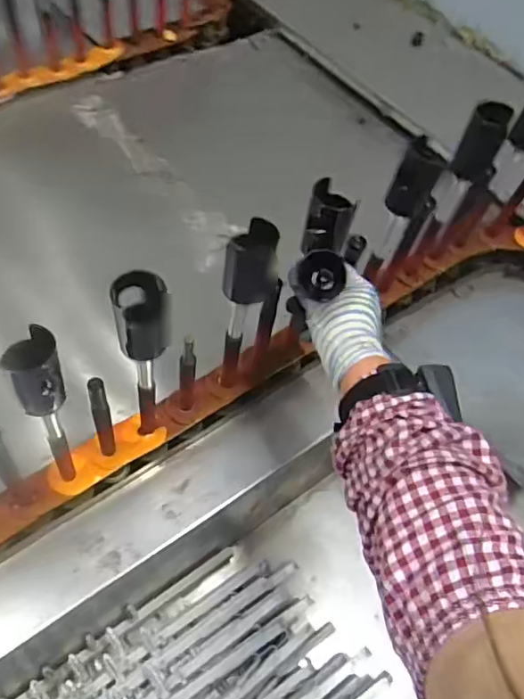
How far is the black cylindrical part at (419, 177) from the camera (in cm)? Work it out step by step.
Edges: (427, 139), (388, 211)
Actual span ≈ 8.0 cm
Span in the image = sqrt((427 - 388)^2 + (211 - 139)^2) = 82 px
Focal length ≈ 560 px
Distance from the camera = focal length * actual span / span in the image = 560 * 8.0 / 82 = 54.6 cm
